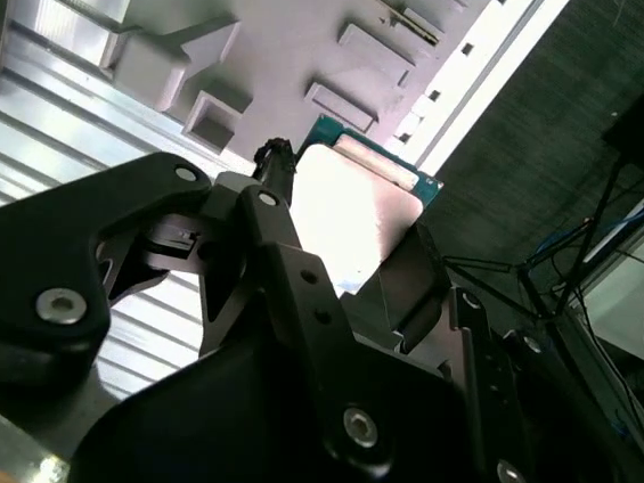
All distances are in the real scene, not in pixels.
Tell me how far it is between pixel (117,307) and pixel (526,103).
107.4 centimeters.
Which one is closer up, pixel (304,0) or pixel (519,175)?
Pixel (304,0).
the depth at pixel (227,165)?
39.1 centimeters.
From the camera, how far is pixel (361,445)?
6.2 centimeters.
